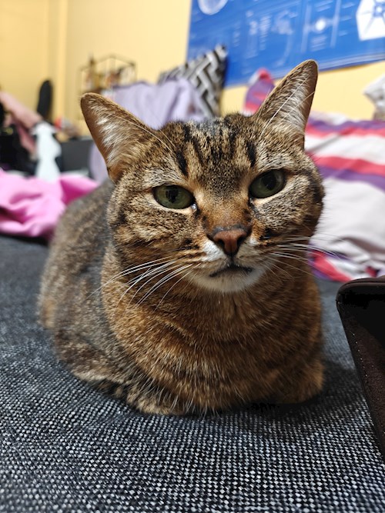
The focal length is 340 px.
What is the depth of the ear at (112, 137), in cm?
21.6
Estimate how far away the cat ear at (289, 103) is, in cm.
22.6
